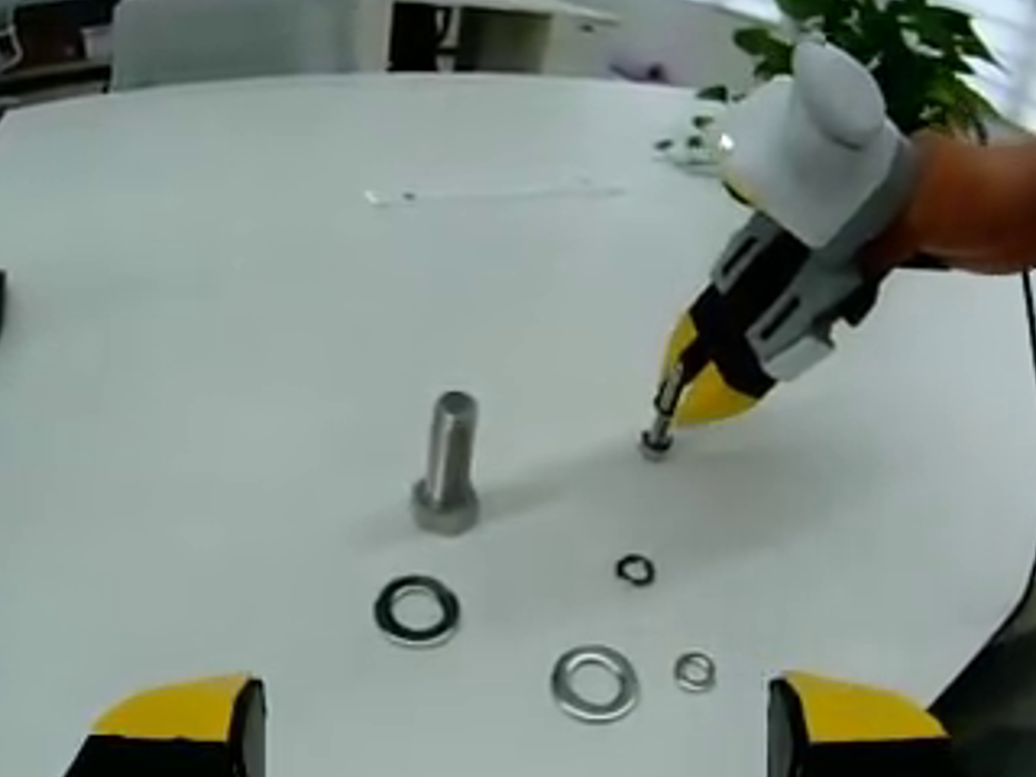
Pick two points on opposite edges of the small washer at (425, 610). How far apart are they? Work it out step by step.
True size: about 3.6 cm
Endpoints: (373, 610), (458, 610)
Size in pixels = 458 - 373 = 85 px
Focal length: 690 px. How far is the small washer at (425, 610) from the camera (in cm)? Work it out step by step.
Depth = focal length * true size / size in pixels = 690 * 3.6 / 85 = 29.2 cm
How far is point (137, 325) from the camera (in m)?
0.422
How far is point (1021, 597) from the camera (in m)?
0.316
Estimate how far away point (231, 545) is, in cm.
29.4
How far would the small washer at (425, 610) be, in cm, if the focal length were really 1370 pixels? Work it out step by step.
Depth = focal length * true size / size in pixels = 1370 * 3.6 / 85 = 58.0 cm
